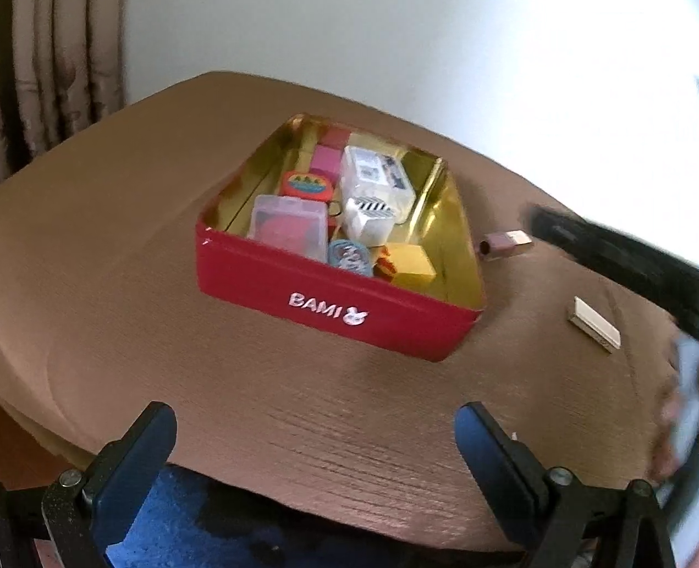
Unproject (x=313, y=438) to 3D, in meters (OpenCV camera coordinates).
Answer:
(-0.020, 0.092, 0.188)

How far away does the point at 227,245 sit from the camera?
0.637 feet

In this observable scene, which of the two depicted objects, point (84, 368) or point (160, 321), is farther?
point (160, 321)

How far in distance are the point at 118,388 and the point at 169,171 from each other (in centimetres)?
24.6

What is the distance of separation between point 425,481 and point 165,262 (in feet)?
0.808

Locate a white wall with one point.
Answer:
(429,16)

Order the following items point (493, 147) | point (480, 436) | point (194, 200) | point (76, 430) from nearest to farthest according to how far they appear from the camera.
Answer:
point (480, 436) → point (76, 430) → point (194, 200) → point (493, 147)

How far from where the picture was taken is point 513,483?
0.214 ft

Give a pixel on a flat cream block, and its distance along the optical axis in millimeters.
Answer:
[594, 324], 315 millimeters

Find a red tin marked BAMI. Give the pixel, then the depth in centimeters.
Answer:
[334, 313], 21.9 centimeters

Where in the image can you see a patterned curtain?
(26, 54)

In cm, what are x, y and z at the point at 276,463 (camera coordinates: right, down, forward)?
(-4.0, 10.2, 17.0)

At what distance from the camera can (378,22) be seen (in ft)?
1.420

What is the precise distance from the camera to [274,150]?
309 mm

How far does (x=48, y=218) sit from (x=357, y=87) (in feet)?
1.650

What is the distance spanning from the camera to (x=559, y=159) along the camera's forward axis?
0.476 meters

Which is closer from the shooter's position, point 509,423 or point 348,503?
point 348,503

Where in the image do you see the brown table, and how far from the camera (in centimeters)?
(98, 263), 21.6 centimeters

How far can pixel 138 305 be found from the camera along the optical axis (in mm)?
206

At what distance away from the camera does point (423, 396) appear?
0.230 m

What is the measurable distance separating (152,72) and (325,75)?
415 millimetres

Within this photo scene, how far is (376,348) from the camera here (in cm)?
24.1
